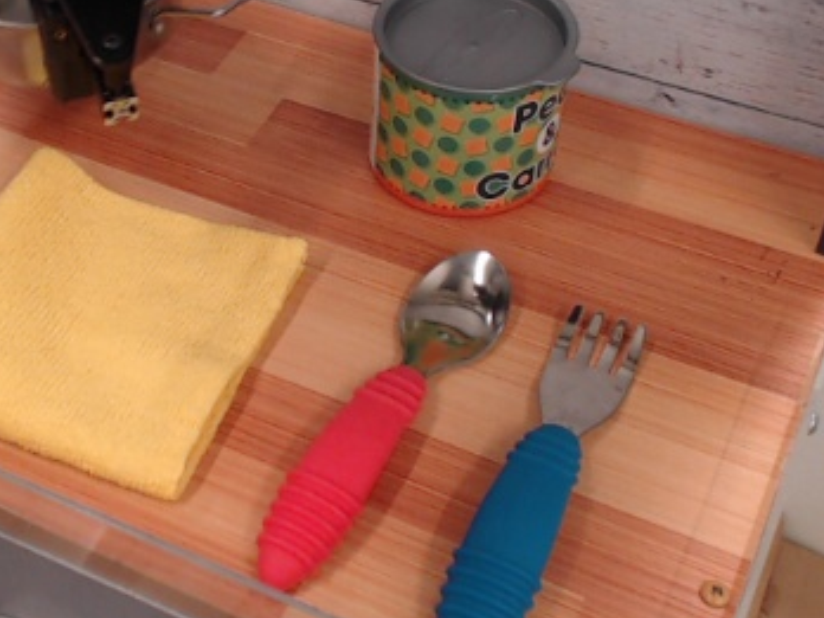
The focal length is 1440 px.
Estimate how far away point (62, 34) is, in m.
0.437
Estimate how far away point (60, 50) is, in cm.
44.3
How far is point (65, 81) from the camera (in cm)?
46.0
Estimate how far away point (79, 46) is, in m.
0.444
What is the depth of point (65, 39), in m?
0.439
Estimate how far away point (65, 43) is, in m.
0.441
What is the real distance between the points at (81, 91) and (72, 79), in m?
0.008
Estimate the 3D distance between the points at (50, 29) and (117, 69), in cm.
3.2
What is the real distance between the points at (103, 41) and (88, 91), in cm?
7.0
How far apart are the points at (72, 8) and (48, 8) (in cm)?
2.1
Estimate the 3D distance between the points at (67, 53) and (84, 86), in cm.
3.1
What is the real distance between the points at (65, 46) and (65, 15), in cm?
1.2
